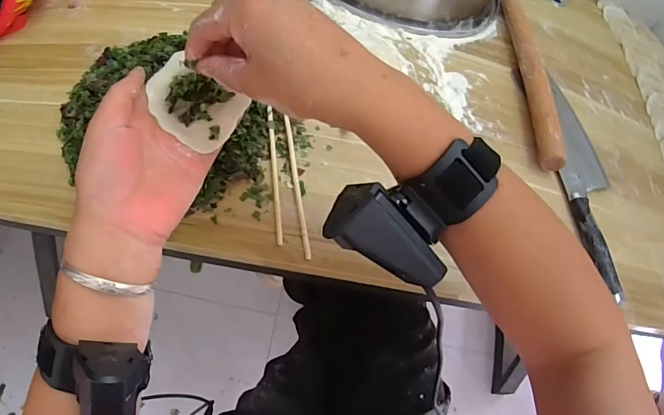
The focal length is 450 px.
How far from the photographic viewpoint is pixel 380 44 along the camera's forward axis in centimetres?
48.7

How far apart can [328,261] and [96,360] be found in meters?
0.205

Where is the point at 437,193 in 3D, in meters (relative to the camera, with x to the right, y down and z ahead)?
(0.057, -0.008, 0.239)

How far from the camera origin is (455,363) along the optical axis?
1.041 m

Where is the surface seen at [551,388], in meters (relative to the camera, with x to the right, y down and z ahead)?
(0.149, 0.111, 0.254)

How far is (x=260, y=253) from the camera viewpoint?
35.5 cm

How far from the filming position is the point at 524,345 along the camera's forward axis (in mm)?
268

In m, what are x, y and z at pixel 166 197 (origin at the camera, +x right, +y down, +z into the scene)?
(-0.100, -0.007, 0.261)

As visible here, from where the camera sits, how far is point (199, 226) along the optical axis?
35.6 cm

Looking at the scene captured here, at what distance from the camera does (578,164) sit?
46.1 cm

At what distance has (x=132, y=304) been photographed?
0.247 m

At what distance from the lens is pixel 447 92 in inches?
18.40

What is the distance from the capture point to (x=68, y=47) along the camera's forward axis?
0.418m
